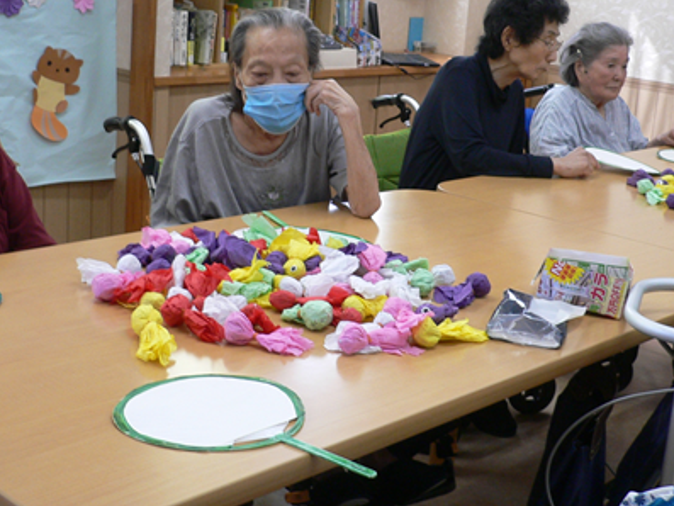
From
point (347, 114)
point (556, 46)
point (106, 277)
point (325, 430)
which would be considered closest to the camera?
point (325, 430)

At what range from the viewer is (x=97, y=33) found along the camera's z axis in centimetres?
395

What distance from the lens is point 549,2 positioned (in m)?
2.89

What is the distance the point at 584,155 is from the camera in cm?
289

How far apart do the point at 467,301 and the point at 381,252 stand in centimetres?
21

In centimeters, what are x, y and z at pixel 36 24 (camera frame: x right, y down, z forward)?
(-118, -90, 375)

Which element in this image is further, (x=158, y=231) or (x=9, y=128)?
(x=9, y=128)

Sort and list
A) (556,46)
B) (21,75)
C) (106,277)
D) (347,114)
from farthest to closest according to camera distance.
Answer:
(21,75) → (556,46) → (347,114) → (106,277)

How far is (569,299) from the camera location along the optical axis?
67.5 inches

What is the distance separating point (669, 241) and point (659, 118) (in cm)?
326

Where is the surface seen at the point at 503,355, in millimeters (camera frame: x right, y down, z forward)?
(260, 160, 1516)

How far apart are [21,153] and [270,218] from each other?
6.69ft

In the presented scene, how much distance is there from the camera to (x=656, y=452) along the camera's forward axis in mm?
1808

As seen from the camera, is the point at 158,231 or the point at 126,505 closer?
the point at 126,505

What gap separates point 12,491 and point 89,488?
79mm

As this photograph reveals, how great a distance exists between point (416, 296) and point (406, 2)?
4.21 meters

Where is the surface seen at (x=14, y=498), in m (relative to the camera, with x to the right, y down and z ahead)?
(-0.34, 0.26, 1.02)

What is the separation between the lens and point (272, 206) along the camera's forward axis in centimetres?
238

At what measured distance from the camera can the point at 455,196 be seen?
256cm

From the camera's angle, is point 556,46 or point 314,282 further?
point 556,46

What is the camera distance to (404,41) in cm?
567

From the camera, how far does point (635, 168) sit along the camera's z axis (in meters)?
2.92

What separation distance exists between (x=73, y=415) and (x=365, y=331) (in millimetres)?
467
